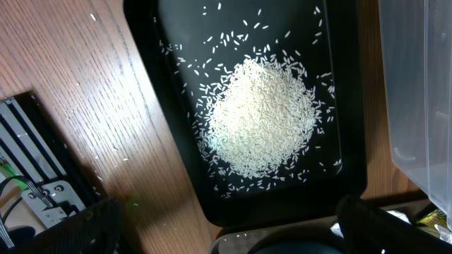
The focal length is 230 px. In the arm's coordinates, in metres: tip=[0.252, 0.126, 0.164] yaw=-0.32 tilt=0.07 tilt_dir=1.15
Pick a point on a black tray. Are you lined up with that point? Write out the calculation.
Black tray: at (165, 21)
Spot straight below the gripper: (225, 99)
Gap right in the picture ≈ -0.060 m
Gap up in the picture ≈ 0.079 m
Picture right, in the arm's axes = (cos(yaw), sin(yaw)) = (cos(-0.32), sin(-0.32)) = (0.949, -0.315)
Picture up, in the arm's axes = (-sin(yaw), cos(yaw)) = (0.315, 0.949)
Move = gap right × picture right + gap up × picture up = -0.060 × (0.949, -0.315) + 0.079 × (0.315, 0.949) = (-0.032, 0.094) m
Target = tip + move = (0.252, 0.126) + (-0.032, 0.094) = (0.220, 0.220) m
Distance to move = √((-0.032)² + 0.094²) = 0.099 m
Lined up (within 0.02 m)? 0.099 ≥ 0.02, so no
